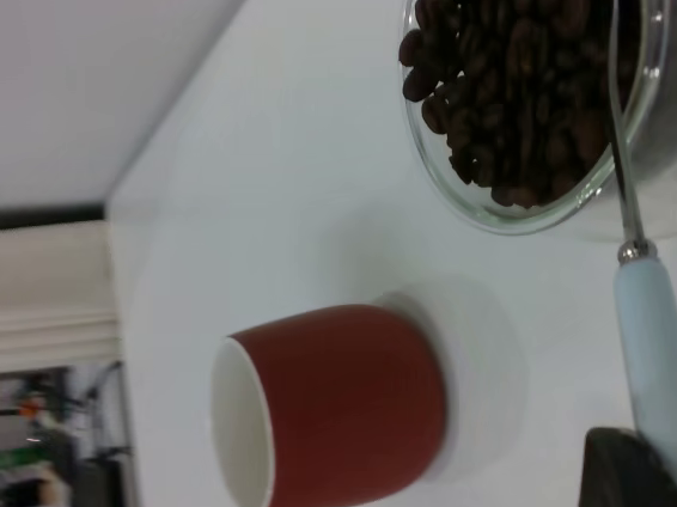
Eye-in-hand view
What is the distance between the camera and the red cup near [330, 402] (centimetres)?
Roughly 29.9 cm.
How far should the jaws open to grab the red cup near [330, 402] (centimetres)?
Best guess: 11.2 cm.
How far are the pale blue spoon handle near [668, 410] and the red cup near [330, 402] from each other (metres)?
The distance is about 0.196 m.
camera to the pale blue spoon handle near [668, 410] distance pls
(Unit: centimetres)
The camera is 11.7 cm from the pale blue spoon handle near [668, 410].
